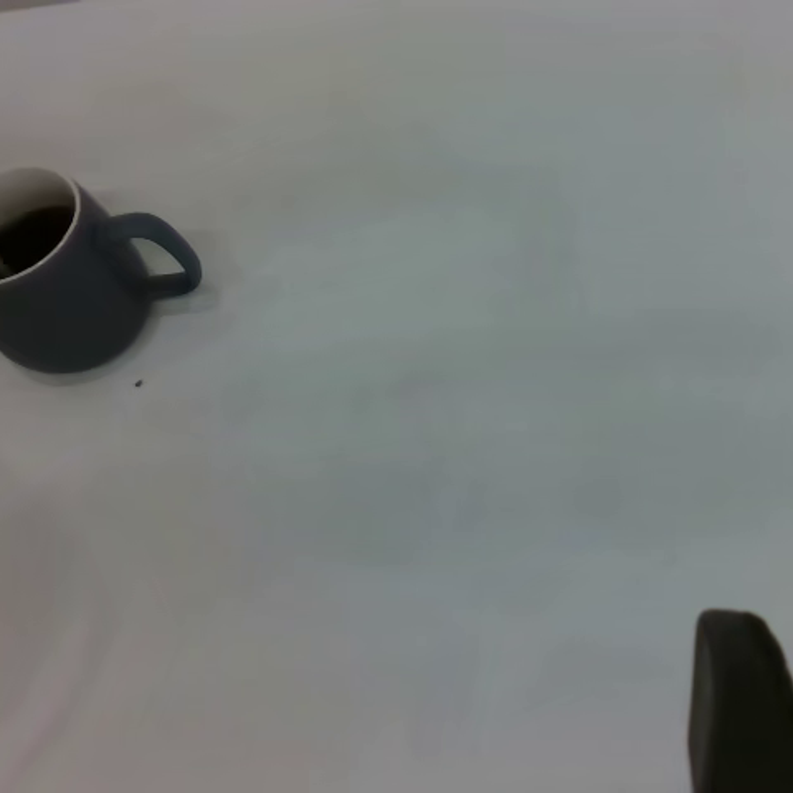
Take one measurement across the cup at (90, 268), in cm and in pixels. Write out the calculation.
Actual span ~ 9.8 cm
Endpoints: (90, 194), (90, 369)
Span in the image = 369 - 194 = 175 px
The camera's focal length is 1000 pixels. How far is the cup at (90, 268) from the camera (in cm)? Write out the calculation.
Depth = focal length * actual span / span in the image = 1000 * 9.8 / 175 = 56.0 cm
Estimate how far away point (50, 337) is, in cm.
53.2
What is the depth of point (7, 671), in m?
0.482
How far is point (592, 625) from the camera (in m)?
0.474
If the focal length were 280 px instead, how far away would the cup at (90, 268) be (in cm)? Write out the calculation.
Depth = focal length * actual span / span in the image = 280 * 9.8 / 175 = 15.7 cm
